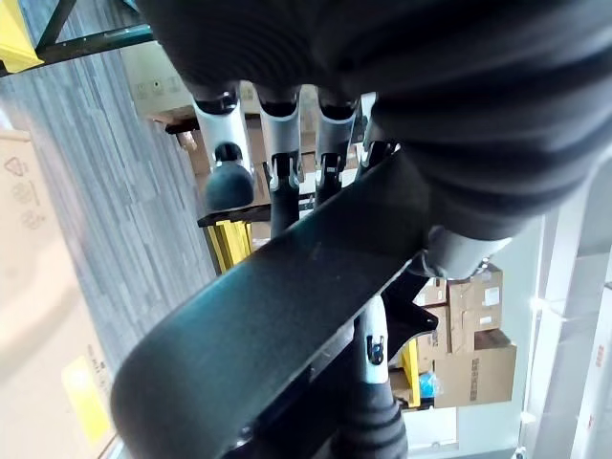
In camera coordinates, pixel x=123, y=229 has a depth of 1162 mm.
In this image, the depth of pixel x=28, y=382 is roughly 286 mm.
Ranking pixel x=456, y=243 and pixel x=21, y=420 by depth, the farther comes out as pixel x=21, y=420.
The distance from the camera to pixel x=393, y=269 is 90 mm.
